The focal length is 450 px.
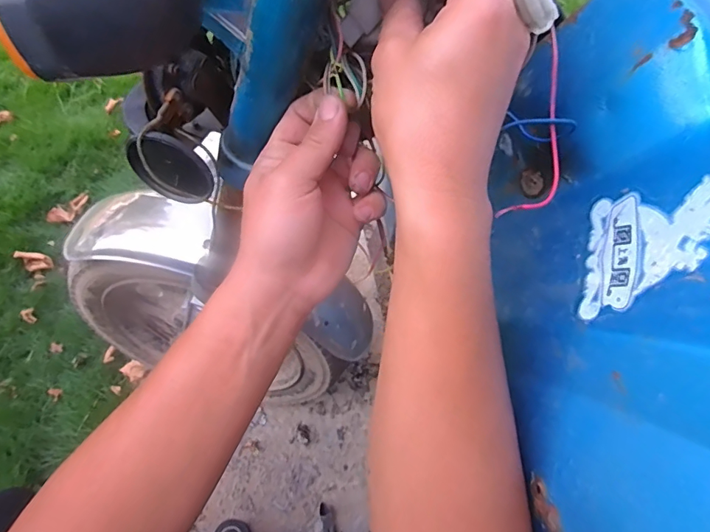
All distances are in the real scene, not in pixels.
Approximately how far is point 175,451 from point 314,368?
413 mm

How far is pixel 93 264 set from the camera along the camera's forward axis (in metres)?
0.57

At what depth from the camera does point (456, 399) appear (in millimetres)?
224

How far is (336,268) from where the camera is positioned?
279mm

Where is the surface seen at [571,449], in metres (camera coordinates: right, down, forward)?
(0.107, 0.091, 0.231)

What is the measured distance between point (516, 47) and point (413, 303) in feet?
0.41

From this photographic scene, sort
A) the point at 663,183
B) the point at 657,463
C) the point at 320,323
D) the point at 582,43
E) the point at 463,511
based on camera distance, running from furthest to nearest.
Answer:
the point at 320,323
the point at 582,43
the point at 663,183
the point at 463,511
the point at 657,463

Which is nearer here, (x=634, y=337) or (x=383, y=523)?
(x=634, y=337)

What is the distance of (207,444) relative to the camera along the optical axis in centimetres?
26.4

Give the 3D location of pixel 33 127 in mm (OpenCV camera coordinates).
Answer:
(-1020, -438, 1374)

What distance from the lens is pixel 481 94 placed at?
0.20 meters

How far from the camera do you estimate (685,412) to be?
0.626 feet

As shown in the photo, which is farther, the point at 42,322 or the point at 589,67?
the point at 42,322

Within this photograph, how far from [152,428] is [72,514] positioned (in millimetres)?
67

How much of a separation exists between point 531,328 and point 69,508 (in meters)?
0.29

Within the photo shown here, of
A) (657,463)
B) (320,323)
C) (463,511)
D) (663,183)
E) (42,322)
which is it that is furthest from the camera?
(42,322)

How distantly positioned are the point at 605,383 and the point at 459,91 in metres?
0.15

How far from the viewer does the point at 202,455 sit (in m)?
0.27

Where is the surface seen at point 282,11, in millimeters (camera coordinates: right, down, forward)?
(-37, -129, 227)

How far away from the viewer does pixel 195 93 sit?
276 millimetres

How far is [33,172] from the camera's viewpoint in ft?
4.20

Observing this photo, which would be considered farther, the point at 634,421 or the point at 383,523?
the point at 383,523

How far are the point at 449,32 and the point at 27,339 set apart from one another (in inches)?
46.89
